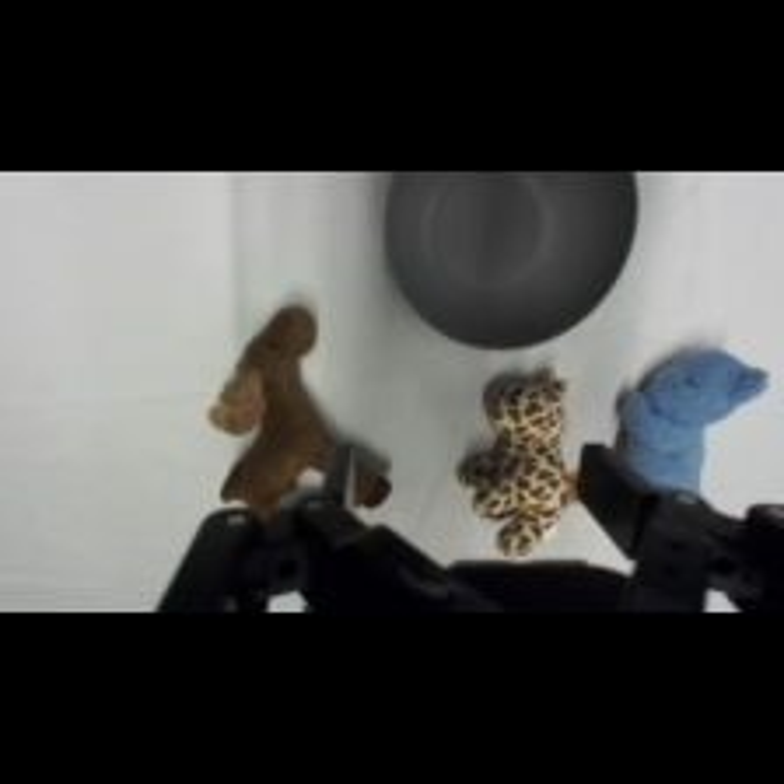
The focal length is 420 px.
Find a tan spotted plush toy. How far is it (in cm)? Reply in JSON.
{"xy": [516, 460], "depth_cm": 36.4}
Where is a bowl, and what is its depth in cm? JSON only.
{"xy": [512, 253], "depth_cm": 35.6}
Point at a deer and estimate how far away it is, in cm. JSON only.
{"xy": [278, 421], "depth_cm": 35.6}
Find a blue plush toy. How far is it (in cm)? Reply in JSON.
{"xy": [687, 421], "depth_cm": 35.3}
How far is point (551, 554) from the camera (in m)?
0.45
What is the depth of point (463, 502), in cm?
43.1
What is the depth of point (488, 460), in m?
0.40
